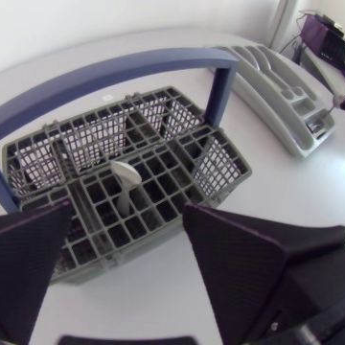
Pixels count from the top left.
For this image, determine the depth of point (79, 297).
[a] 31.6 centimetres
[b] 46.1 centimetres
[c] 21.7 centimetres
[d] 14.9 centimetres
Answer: c
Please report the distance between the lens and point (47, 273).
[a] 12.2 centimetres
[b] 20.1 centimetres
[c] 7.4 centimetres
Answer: c
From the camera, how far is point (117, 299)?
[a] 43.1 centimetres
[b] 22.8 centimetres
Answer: b
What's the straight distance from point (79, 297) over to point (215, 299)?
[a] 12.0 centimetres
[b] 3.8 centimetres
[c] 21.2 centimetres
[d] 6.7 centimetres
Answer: c
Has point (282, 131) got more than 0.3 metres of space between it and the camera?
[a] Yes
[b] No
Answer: a
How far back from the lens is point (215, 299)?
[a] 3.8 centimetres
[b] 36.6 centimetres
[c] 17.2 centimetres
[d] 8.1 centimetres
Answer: d
